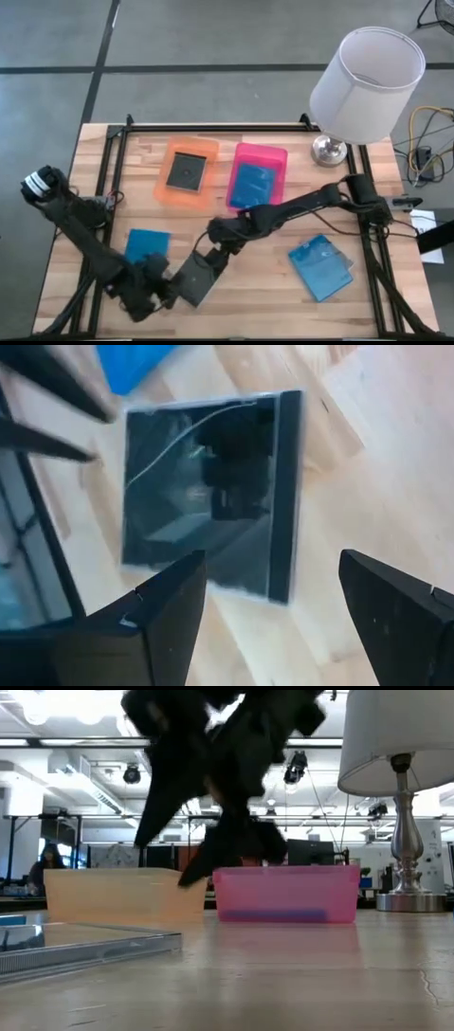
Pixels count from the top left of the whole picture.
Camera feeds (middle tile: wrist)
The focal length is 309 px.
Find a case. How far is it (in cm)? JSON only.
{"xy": [206, 498], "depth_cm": 21.1}
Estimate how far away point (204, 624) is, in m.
0.215
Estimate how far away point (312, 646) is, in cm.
17.9
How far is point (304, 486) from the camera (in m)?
0.178
